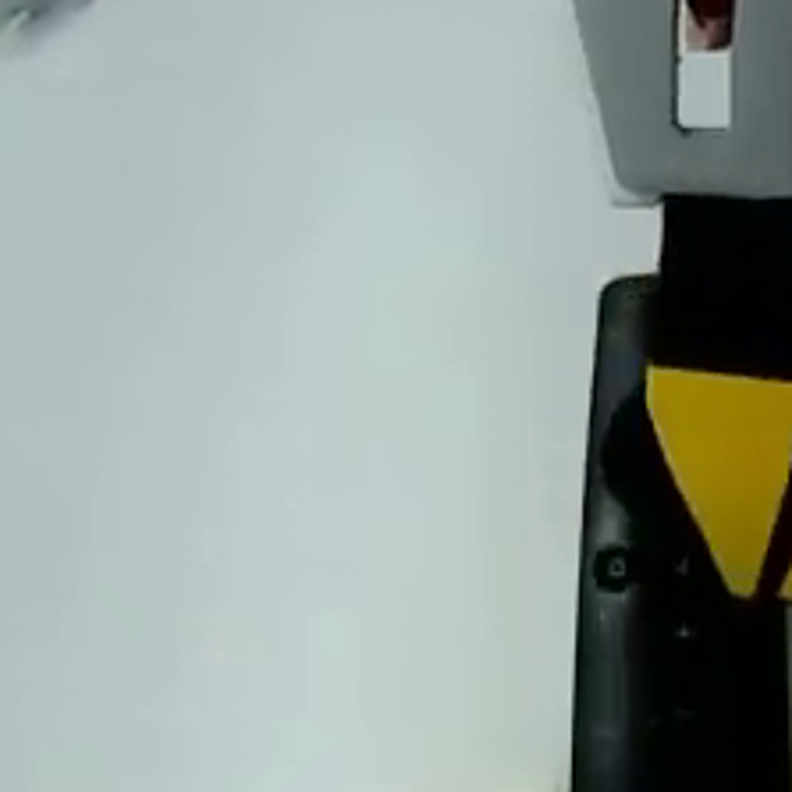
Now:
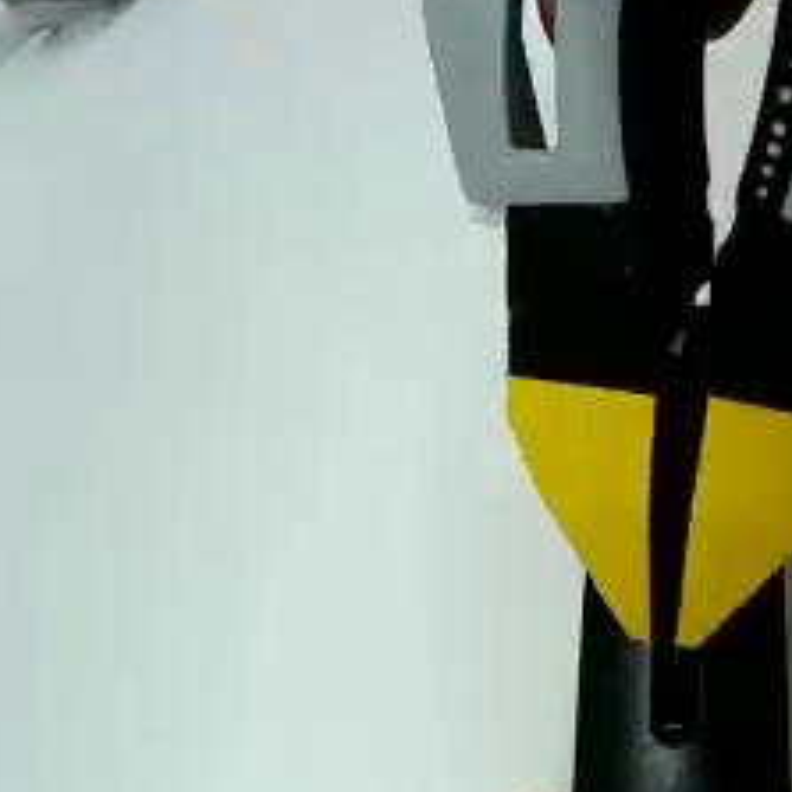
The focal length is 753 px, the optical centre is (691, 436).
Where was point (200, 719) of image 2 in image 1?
[201, 716]
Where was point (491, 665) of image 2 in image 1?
[487, 656]
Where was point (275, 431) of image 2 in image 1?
[263, 419]
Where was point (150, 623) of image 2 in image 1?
[148, 621]
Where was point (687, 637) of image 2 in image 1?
moved
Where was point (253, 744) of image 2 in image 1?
[254, 740]
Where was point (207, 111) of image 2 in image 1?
[190, 88]
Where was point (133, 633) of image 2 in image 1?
[131, 632]
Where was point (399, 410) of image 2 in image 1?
[388, 393]
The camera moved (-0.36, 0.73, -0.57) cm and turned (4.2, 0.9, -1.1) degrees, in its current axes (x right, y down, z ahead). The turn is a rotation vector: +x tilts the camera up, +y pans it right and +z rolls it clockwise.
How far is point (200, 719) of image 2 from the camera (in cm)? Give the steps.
Match in image 1: (201, 716)
Lens distortion: too large to triangulate
Estimated depth ≈ 13.3 cm
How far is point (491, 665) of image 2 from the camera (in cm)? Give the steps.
Match in image 1: (487, 656)
Lens distortion: too large to triangulate
Estimated depth ≈ 14.6 cm
